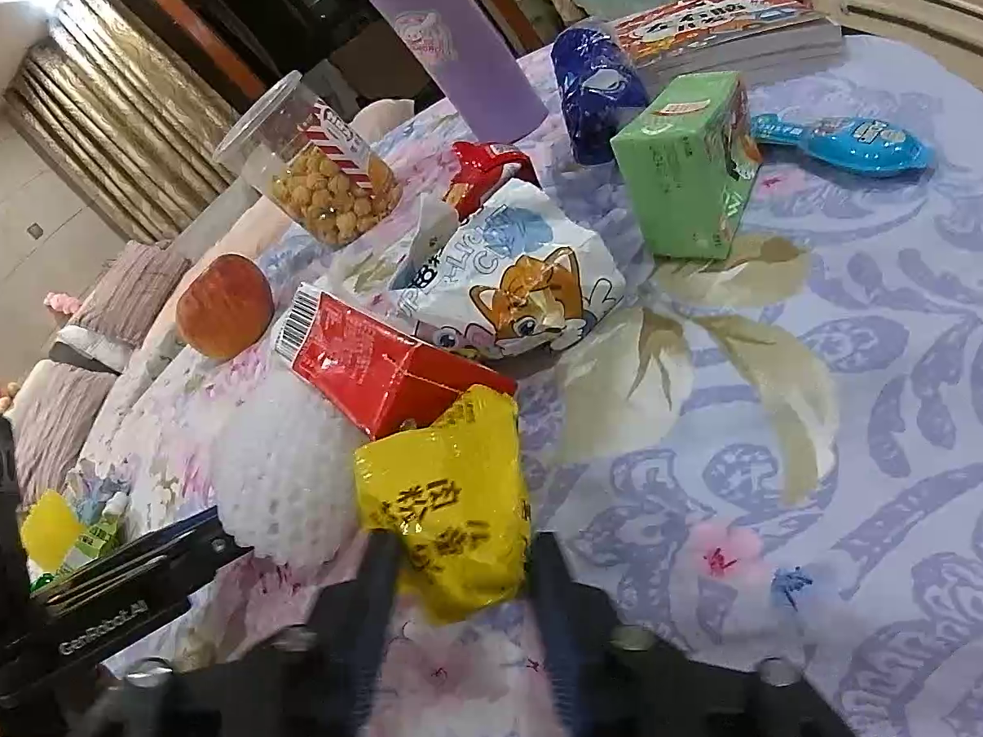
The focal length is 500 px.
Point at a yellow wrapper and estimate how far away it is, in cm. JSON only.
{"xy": [448, 500], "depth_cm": 11.3}
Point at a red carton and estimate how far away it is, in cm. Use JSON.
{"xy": [383, 369], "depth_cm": 14.5}
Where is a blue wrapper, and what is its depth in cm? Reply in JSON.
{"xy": [595, 92], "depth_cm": 19.4}
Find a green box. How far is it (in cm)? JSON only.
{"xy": [685, 174], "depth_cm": 13.3}
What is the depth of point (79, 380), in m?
1.61
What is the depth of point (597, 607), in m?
0.09
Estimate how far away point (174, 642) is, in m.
0.21
